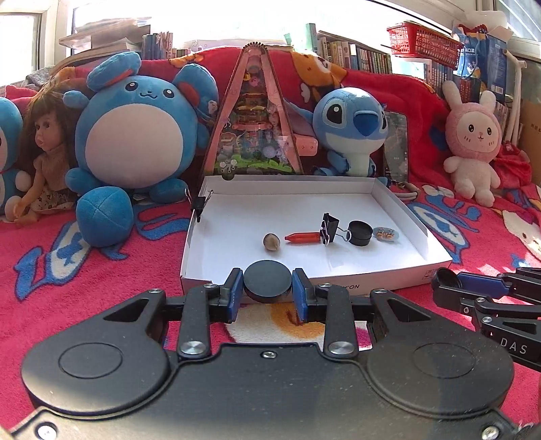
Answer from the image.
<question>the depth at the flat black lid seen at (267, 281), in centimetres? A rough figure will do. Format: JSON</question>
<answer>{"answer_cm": 16}</answer>
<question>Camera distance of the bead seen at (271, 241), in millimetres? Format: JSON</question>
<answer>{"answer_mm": 289}</answer>
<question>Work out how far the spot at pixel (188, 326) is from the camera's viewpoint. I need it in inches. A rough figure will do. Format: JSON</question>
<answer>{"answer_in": 3}</answer>
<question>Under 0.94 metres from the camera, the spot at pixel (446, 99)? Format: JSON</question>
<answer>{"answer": true}</answer>
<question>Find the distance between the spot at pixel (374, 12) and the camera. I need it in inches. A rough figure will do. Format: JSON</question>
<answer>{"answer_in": 21}</answer>
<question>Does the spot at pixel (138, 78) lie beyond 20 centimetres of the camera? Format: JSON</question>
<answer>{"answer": true}</answer>
